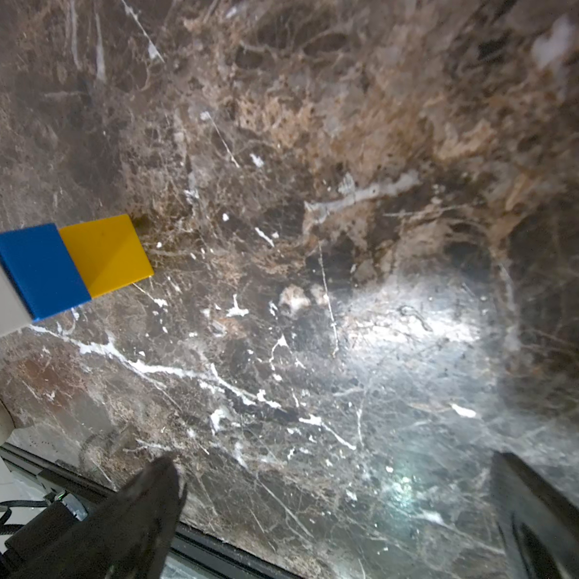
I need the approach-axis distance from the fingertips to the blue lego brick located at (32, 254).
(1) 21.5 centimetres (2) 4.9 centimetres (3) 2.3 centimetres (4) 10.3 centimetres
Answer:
2
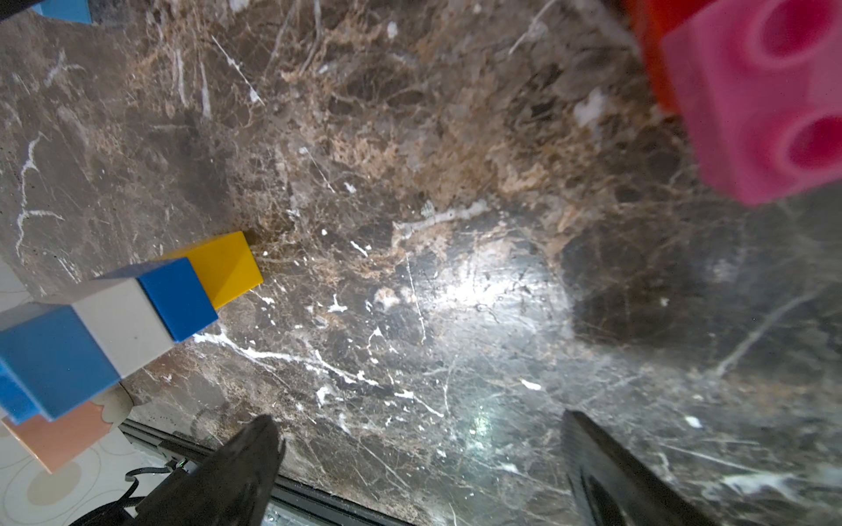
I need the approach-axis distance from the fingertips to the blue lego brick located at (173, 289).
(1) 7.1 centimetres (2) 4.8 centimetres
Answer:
2
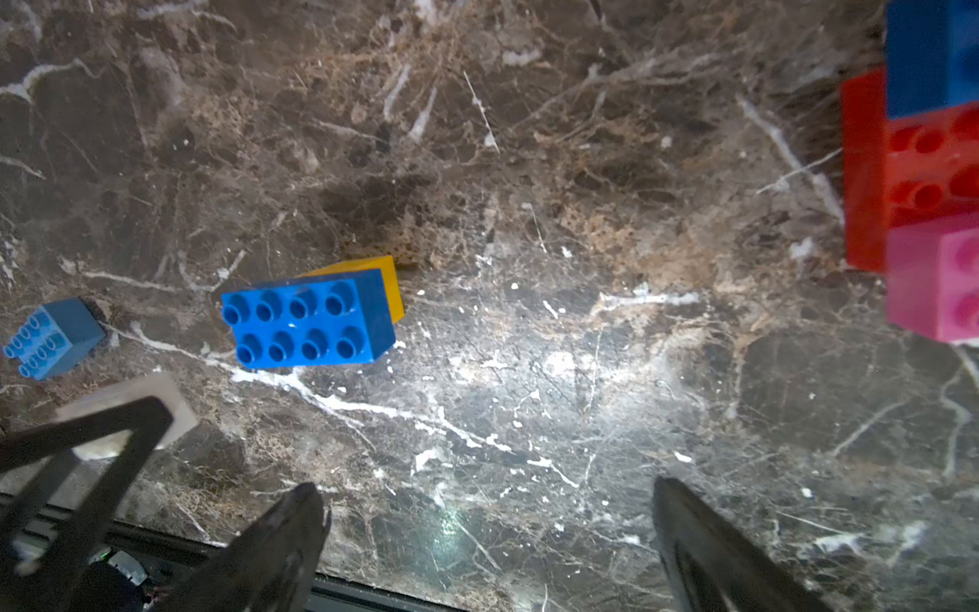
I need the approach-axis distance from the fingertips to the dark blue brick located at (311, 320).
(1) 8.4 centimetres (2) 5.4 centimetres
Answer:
2
